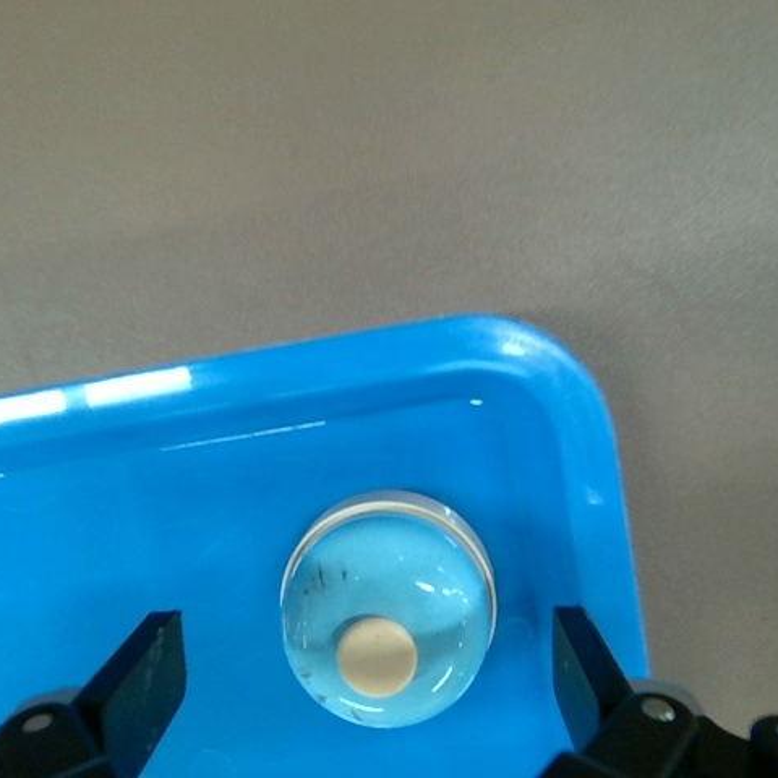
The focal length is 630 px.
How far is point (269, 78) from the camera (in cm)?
18.8
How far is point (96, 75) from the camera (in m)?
0.191
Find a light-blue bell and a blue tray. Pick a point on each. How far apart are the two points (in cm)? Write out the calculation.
Light-blue bell: pixel (386, 608), depth: about 15.7 cm
Blue tray: pixel (375, 347), depth: about 16.1 cm
Gap across the image: about 6.6 cm
Depth gap = 16.1 - 15.7 = 0.4 cm
Straight-line distance = sqrt(gap across the image^2 + depth gap^2) = sqrt(6.6^2 + 0.4^2) = 6.6 cm
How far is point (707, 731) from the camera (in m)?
0.102
